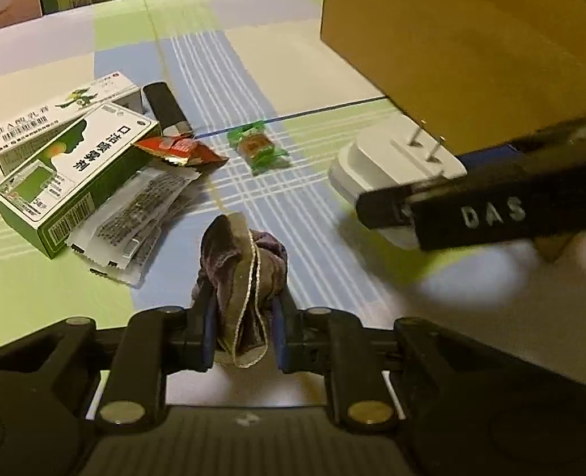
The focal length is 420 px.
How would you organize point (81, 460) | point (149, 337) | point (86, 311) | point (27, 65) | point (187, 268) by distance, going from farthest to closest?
point (27, 65)
point (187, 268)
point (86, 311)
point (149, 337)
point (81, 460)

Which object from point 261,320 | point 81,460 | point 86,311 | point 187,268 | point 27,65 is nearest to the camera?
point 81,460

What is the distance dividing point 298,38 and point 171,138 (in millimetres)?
250

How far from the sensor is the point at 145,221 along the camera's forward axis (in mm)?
233

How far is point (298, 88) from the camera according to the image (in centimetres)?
36.9

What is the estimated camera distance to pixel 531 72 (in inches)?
8.88

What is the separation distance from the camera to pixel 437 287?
0.251 m

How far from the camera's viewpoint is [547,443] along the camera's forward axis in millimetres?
52

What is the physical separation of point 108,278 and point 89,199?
5.2 centimetres

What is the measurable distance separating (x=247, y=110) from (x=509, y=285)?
244 millimetres

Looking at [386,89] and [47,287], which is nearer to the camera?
[47,287]

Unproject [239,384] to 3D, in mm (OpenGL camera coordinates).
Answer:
(-25, -73, -201)

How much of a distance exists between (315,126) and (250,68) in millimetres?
103

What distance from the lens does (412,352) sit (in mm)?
89

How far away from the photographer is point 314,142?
325 mm

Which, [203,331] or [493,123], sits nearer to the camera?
[203,331]

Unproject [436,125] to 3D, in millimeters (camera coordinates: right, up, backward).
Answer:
(121, 90, -332)

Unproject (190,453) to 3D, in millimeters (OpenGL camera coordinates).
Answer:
(-14, -32, -55)

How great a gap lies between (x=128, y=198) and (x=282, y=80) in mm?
204

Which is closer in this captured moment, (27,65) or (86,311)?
(86,311)

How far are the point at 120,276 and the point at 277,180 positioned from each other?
0.415 ft

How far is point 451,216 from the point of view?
133 mm

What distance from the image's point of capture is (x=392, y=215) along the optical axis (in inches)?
6.85
